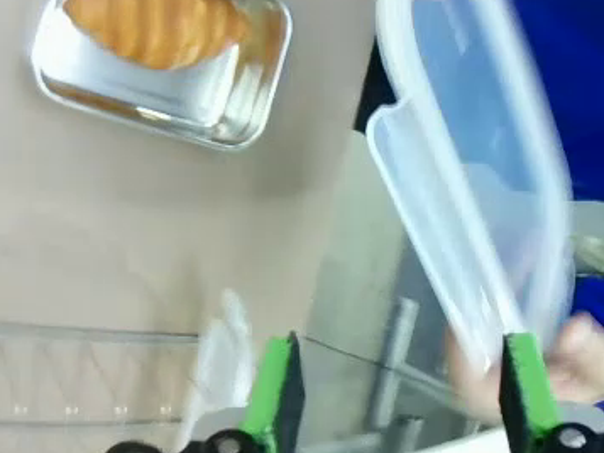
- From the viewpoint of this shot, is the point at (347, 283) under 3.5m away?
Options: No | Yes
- Yes
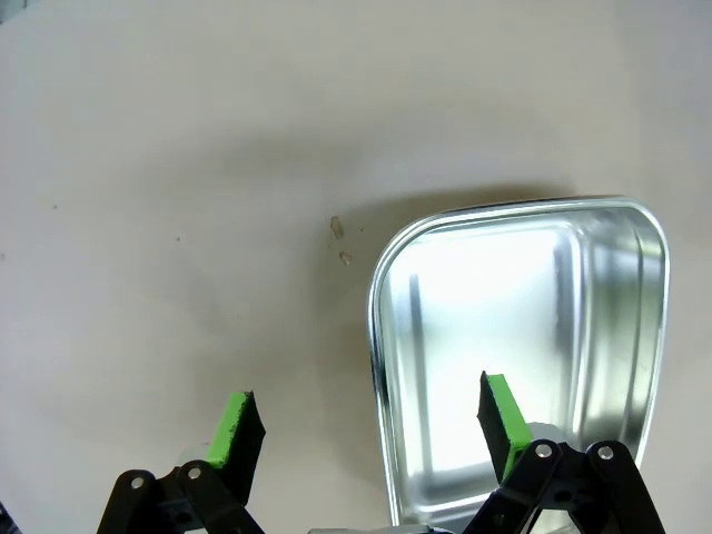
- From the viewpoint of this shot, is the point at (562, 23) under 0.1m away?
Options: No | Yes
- No
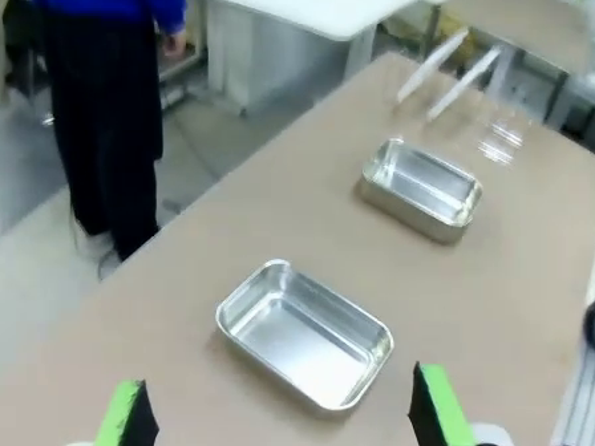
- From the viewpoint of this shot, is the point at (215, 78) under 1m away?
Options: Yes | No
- No
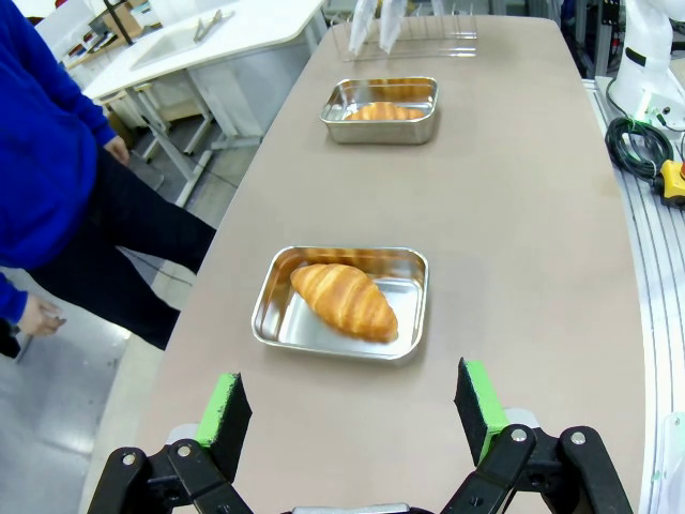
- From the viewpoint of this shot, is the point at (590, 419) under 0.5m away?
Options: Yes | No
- Yes
